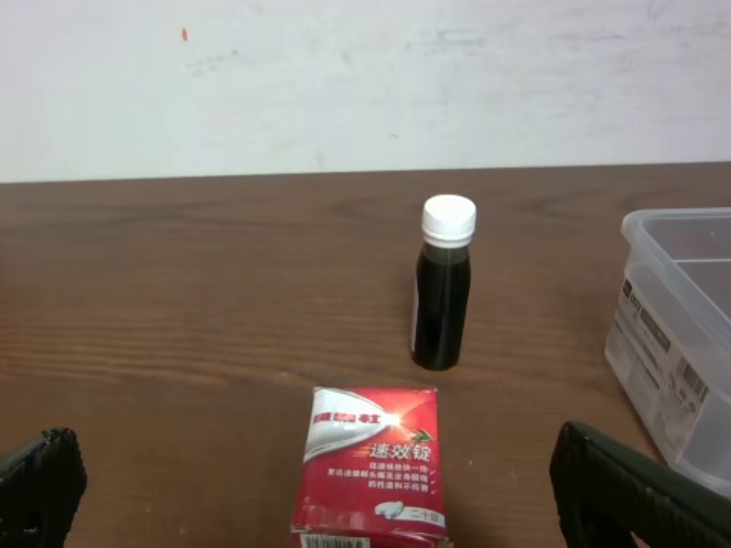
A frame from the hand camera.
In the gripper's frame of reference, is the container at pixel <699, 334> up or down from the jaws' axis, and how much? 54 millimeters down
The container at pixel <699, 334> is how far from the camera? 230 millimeters
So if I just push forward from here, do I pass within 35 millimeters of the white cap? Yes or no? no
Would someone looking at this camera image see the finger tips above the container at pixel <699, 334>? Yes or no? no
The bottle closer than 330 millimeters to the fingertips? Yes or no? yes
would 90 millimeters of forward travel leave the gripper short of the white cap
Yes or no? yes
